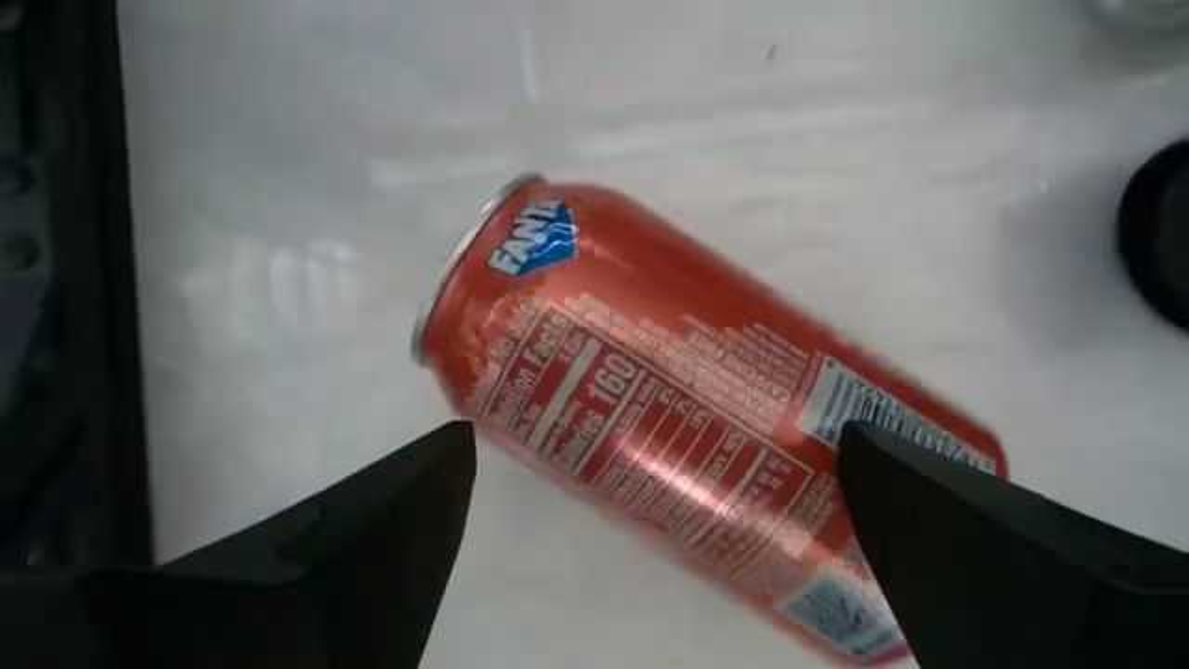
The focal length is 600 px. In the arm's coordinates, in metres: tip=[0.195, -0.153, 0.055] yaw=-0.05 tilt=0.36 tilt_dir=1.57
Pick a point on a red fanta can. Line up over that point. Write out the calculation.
Red fanta can: pixel (695, 411)
Going straight down, the gripper lands at: (655, 445)
Error right in the picture: about 0.008 m
Error up in the picture: about 0.006 m
Picture right, in the arm's axes = (cos(yaw), sin(yaw)) = (cos(-0.05), sin(-0.05)) = (0.999, -0.050)
Picture up, in the arm's axes = (-sin(yaw), cos(yaw)) = (0.050, 0.999)
Move = error right * picture right + error up * picture up = 0.008 * (0.999, -0.050) + 0.006 * (0.050, 0.999) = (0.008, 0.006) m
New position = tip + move = (0.195, -0.153) + (0.008, 0.006) = (0.203, -0.147) m
Distance to move = sqrt(0.008^2 + 0.006^2) = 0.010 m
Lined up before the move (within 0.02 m)? 0.010 < 0.02, so yes
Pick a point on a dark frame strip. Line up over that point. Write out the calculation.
Dark frame strip: pixel (54, 279)
Going straight down, the gripper lands at: (655, 445)
Error right in the picture: about -0.174 m
Error up in the picture: about 0.040 m
Picture right, in the arm's axes = (cos(yaw), sin(yaw)) = (cos(-0.05), sin(-0.05)) = (0.999, -0.050)
Picture up, in the arm's axes = (-sin(yaw), cos(yaw)) = (0.050, 0.999)
Move = error right * picture right + error up * picture up = -0.174 * (0.999, -0.050) + 0.040 * (0.050, 0.999) = (-0.172, 0.049) m
New position = tip + move = (0.195, -0.153) + (-0.172, 0.049) = (0.023, -0.104) m
Distance to move = sqrt((-0.172)^2 + 0.049^2) = 0.179 m
Lined up before the move (within 0.02 m)? 0.179 >= 0.02, so no
